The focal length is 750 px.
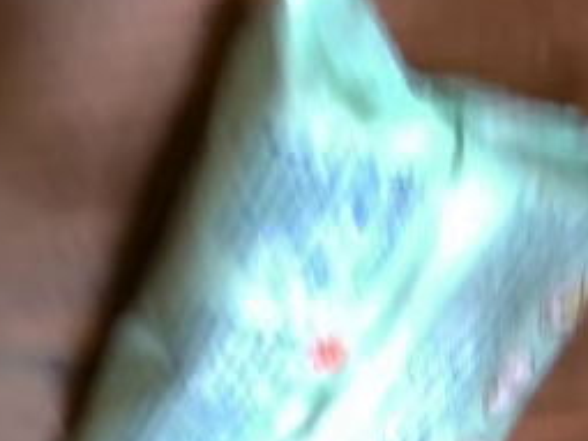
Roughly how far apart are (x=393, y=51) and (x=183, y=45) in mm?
33

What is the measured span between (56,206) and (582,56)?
9.4 centimetres

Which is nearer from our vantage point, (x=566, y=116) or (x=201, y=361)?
(x=201, y=361)

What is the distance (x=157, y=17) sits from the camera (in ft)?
0.354

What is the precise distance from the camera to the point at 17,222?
0.366 ft

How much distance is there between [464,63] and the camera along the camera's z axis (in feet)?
0.430

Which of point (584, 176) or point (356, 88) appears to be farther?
point (584, 176)

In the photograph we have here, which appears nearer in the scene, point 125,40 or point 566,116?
point 125,40

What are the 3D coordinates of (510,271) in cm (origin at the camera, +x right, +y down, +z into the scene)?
(3.8, 0.9, 14.0)

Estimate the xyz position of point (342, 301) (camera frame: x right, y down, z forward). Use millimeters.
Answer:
(7, 13, 124)

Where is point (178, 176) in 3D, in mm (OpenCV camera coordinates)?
(-19, -7, 119)

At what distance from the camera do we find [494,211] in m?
0.132

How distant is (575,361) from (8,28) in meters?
0.138

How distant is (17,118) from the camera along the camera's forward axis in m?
0.106

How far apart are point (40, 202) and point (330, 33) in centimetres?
5.0

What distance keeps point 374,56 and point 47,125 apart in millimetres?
50

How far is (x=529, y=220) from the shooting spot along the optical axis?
0.139m

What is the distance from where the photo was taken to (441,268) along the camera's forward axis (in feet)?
0.428

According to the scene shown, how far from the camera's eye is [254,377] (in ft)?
0.409

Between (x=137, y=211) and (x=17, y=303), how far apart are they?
0.025 metres

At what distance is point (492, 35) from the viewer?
0.131 m
